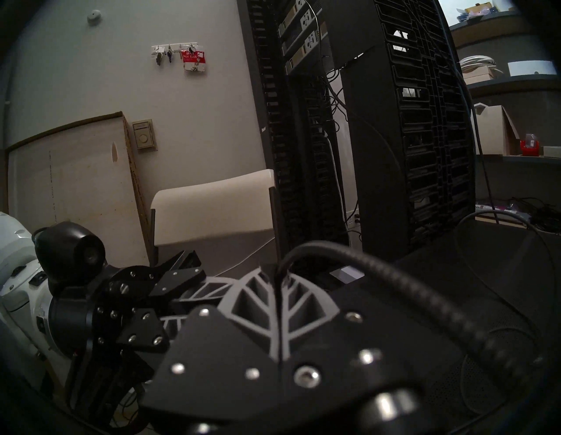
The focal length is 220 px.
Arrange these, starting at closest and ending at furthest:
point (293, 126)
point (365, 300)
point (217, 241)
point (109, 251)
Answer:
point (365, 300) → point (109, 251) → point (293, 126) → point (217, 241)

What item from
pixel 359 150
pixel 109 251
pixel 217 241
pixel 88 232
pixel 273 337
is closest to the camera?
pixel 273 337

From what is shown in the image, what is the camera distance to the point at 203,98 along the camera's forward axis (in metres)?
0.944

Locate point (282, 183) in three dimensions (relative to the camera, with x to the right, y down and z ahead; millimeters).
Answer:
(23, -138, 1006)

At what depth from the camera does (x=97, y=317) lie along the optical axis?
9.9 cm

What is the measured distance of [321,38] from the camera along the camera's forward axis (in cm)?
62.6

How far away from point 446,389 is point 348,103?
1.686ft

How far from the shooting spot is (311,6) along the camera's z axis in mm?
603

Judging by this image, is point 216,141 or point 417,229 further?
point 216,141

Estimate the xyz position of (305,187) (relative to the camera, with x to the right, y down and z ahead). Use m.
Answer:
(0.131, -0.121, 1.013)

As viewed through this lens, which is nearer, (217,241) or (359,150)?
(359,150)

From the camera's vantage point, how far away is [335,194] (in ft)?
3.679

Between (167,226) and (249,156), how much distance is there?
0.525m

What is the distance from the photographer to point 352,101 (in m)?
0.446

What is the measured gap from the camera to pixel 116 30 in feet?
2.404

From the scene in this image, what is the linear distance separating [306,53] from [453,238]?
2.524 feet

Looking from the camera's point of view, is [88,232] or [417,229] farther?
[417,229]

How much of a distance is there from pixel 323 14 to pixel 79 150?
95.4cm

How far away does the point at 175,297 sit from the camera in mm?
129

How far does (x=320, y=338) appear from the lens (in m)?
0.065

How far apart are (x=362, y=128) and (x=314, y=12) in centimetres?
50.6

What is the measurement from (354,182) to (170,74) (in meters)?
1.191

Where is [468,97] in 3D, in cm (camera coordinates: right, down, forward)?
(45.7, -27.5, 41.0)
